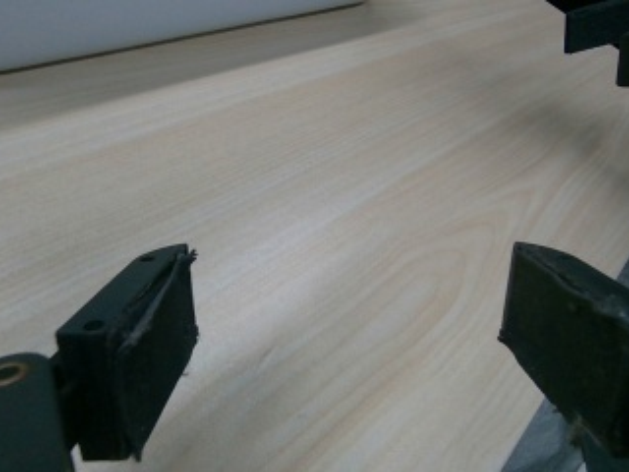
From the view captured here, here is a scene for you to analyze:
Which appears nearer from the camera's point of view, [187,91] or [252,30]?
[187,91]

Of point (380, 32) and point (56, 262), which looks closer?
point (56, 262)

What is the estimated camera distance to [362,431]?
14.0 centimetres

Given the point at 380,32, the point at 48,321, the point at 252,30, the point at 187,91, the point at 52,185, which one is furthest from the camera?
the point at 380,32

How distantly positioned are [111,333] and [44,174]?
127mm

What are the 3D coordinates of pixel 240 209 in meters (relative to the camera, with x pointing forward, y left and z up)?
(0.178, 0.031, 0.011)

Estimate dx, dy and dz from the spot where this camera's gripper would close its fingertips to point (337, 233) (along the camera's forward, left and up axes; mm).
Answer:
(73, 0, 9)

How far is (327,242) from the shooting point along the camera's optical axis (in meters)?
0.181

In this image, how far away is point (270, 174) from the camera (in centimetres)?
19.5

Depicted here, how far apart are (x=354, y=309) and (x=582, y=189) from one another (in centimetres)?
19.2

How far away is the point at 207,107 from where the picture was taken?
0.209m

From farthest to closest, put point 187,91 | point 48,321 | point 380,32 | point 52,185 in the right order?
point 380,32, point 187,91, point 52,185, point 48,321

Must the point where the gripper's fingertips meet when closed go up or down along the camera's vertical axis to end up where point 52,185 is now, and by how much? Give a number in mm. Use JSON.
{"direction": "up", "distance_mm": 26}

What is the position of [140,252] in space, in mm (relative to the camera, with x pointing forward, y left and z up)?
(154, 63, -6)

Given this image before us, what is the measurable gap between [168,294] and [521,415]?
5.69 inches

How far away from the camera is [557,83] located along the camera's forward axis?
0.349m

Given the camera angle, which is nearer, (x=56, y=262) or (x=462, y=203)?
(x=56, y=262)

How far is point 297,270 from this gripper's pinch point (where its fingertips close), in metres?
0.059

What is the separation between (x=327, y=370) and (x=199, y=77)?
0.527 ft

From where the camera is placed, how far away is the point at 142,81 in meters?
0.206

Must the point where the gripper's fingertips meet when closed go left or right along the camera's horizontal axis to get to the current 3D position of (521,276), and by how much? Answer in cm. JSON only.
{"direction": "right", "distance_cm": 3.3}

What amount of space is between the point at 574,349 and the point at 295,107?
0.615 feet

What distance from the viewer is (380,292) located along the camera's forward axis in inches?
6.88

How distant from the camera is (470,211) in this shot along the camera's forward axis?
8.72 inches

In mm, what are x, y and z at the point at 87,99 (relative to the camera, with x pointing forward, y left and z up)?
(189, 101, 61)

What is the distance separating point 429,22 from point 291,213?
0.250m

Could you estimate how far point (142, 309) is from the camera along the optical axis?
74 mm
